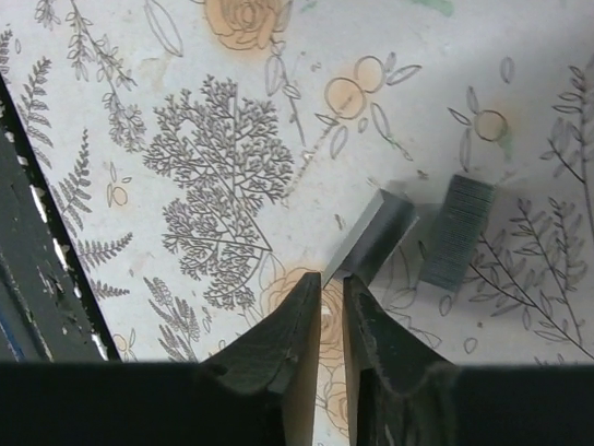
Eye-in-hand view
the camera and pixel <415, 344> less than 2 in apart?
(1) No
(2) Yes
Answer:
1
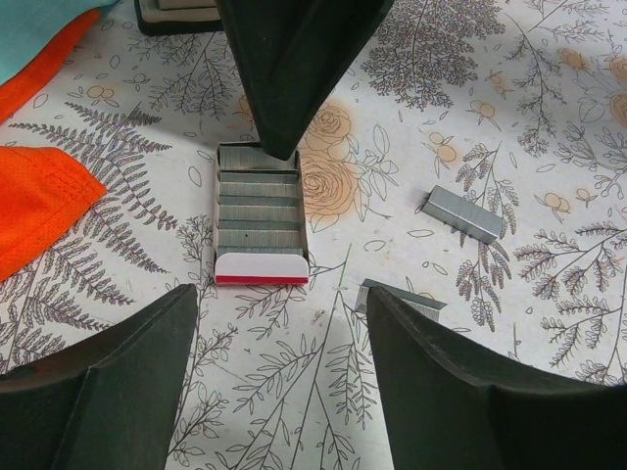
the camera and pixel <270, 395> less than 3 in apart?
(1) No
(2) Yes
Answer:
1
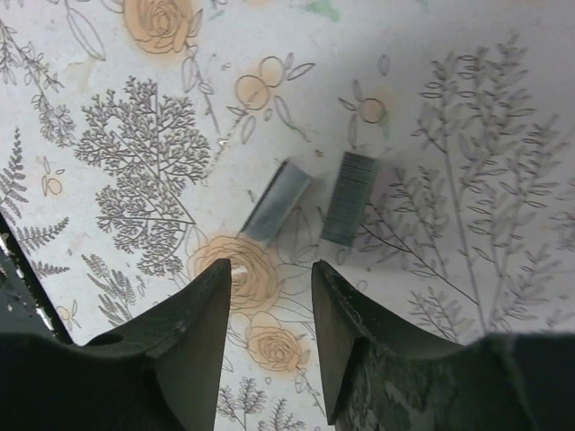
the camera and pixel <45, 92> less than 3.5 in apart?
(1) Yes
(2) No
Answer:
2
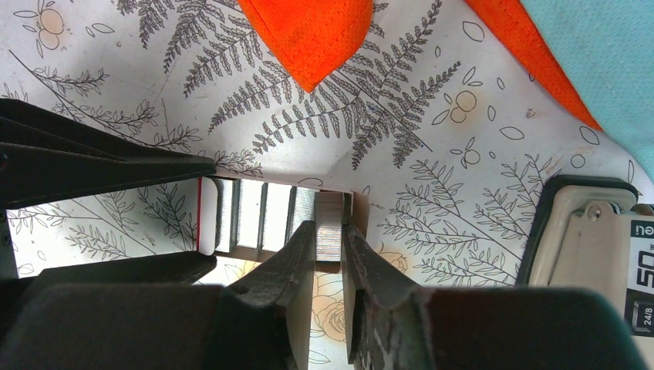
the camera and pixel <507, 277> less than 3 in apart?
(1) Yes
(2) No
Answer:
2
